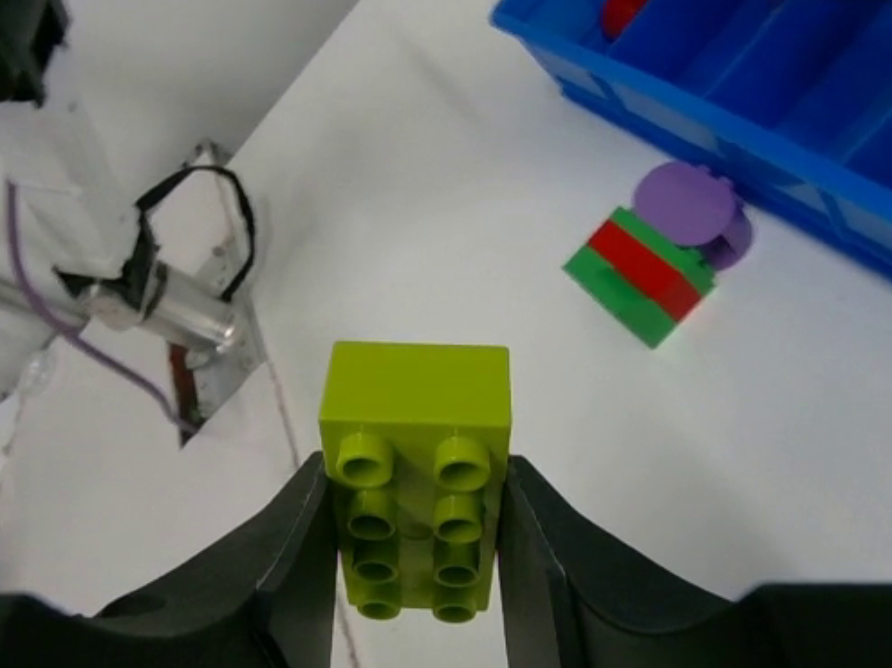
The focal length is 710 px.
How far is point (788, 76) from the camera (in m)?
0.360
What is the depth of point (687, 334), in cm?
37.6
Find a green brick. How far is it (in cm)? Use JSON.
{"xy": [605, 286], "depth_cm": 37.2}
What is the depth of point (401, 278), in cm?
55.1
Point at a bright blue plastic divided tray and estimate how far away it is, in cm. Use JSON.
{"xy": [782, 89], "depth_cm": 36.4}
